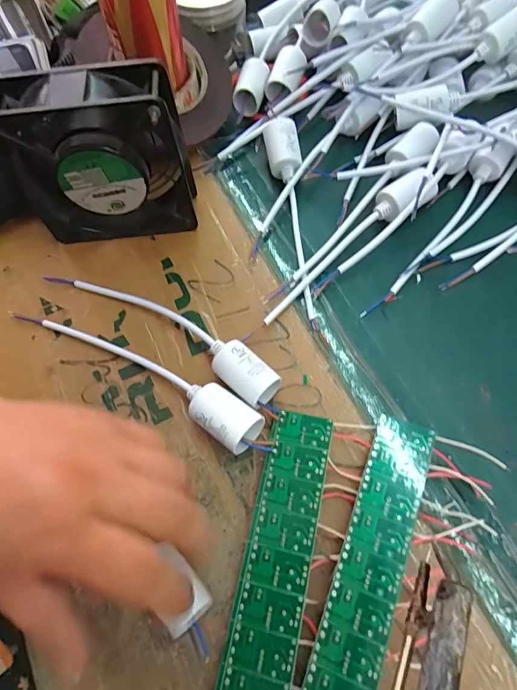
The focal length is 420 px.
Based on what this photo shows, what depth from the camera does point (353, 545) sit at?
24.5 cm

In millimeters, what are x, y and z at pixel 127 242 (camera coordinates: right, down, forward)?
(-112, -88, 362)

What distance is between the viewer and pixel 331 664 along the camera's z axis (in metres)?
0.221

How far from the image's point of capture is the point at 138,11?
0.309 m

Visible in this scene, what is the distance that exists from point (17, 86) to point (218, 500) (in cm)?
29.8

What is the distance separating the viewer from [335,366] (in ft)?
1.009

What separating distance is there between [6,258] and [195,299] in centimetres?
17.0

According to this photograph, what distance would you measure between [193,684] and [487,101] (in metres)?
0.517

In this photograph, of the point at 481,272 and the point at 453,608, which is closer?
the point at 453,608

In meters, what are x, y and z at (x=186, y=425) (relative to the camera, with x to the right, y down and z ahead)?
(-0.050, 0.056, 0.294)

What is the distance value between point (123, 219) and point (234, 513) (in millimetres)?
246

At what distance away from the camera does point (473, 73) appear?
1.307ft

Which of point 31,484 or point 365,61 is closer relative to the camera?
point 31,484

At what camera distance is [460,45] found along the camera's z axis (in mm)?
388

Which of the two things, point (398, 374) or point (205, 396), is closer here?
point (205, 396)

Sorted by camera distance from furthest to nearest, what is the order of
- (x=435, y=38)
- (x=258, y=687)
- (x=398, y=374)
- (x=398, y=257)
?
(x=435, y=38) → (x=398, y=257) → (x=398, y=374) → (x=258, y=687)

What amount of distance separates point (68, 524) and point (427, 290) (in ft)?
0.937

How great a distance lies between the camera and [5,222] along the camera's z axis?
371mm

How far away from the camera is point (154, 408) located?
0.300 metres

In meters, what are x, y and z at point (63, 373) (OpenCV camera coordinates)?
(-0.144, 0.021, 0.313)

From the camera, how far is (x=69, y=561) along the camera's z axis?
16.8cm

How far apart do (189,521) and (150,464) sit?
3.2cm

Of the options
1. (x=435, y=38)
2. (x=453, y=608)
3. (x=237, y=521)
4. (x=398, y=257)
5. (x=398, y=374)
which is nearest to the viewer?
(x=453, y=608)
